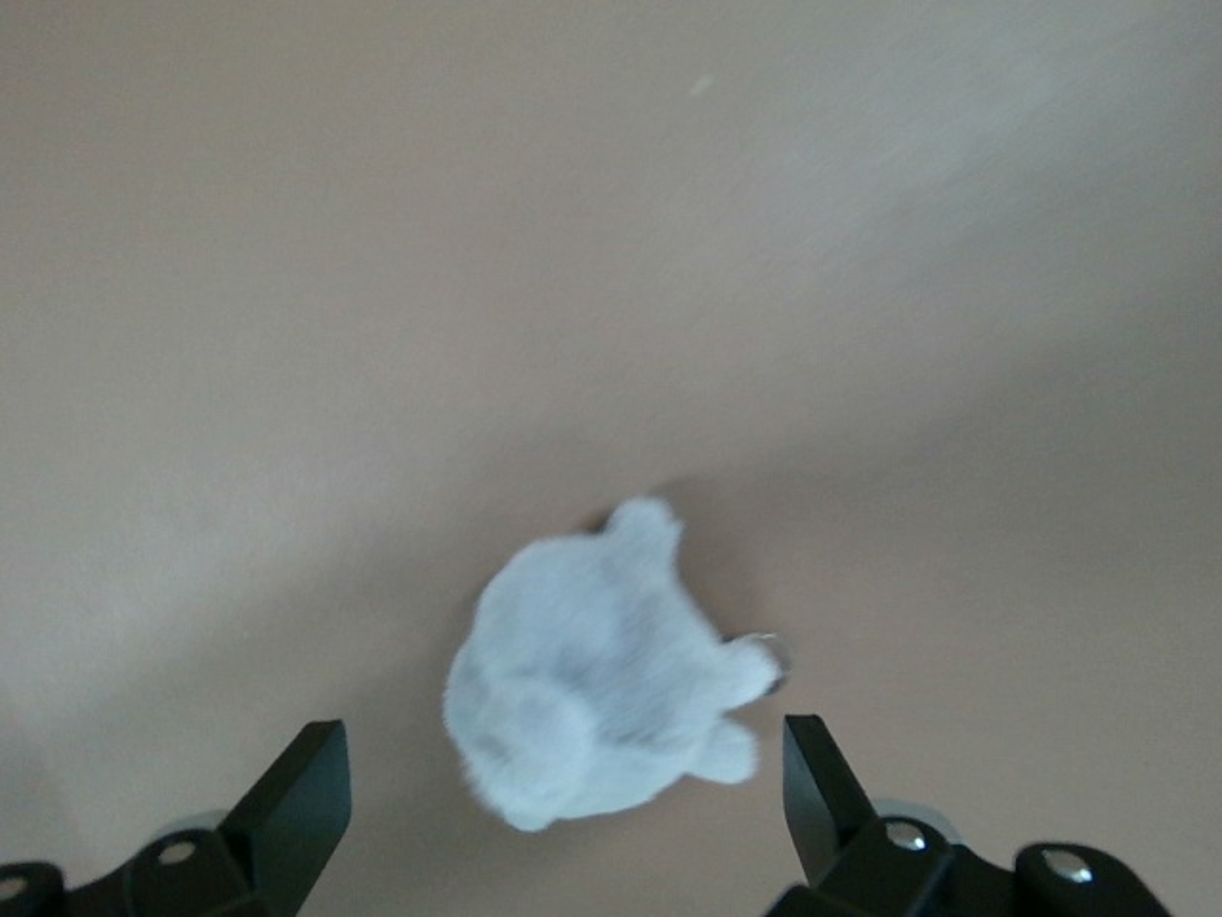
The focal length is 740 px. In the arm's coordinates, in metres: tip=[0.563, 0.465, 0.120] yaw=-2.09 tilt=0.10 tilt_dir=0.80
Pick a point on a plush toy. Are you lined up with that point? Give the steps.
Plush toy: pixel (592, 688)
Spot straight below the gripper: (608, 609)
Gap right in the image ≈ -0.005 m
Gap up in the image ≈ -0.026 m
Image right, in the arm's axes = (cos(yaw), sin(yaw)) = (cos(-2.09), sin(-2.09)) = (-0.496, -0.868)
Image up, in the arm's axes = (-sin(yaw), cos(yaw)) = (0.868, -0.496)
Move = gap right × image right + gap up × image up = -0.005 × (-0.496, -0.868) + (-0.026) × (0.868, -0.496) = (-0.020, 0.017) m
Target = tip + move = (0.563, 0.465) + (-0.020, 0.017) = (0.543, 0.482) m
Distance to move = √((-0.020)² + 0.017²) = 0.026 m
Lined up (within 0.02 m)? 0.026 ≥ 0.02, so no
